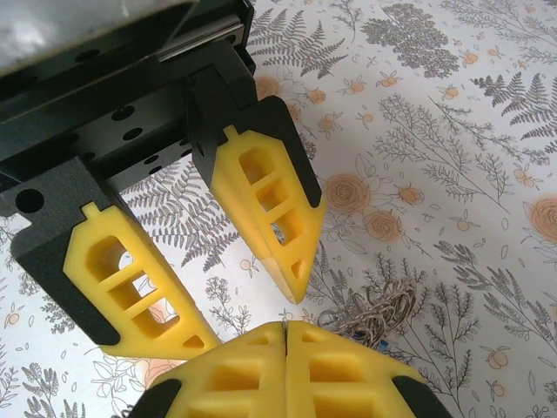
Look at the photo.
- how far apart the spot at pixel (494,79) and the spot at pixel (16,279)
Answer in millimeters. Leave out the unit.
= 482
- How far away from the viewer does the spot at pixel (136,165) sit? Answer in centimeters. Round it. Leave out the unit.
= 13
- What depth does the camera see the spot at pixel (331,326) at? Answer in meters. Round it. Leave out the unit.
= 0.24
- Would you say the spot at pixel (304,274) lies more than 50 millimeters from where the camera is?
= Yes.
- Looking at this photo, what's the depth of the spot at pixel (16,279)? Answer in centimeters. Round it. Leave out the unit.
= 27
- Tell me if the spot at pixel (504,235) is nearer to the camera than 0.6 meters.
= Yes.
